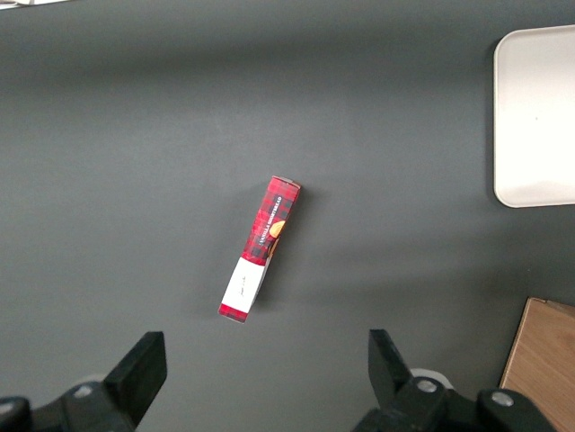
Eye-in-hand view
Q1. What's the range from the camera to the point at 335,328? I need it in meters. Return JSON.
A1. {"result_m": 0.579}

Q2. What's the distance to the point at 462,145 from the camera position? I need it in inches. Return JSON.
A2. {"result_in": 21.2}

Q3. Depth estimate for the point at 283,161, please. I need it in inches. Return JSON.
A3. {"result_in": 21.6}

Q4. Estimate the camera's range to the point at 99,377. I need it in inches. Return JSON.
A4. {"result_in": 24.6}

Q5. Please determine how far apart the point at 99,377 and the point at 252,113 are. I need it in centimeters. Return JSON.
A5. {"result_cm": 53.9}

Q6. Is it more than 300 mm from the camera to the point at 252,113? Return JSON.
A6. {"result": true}

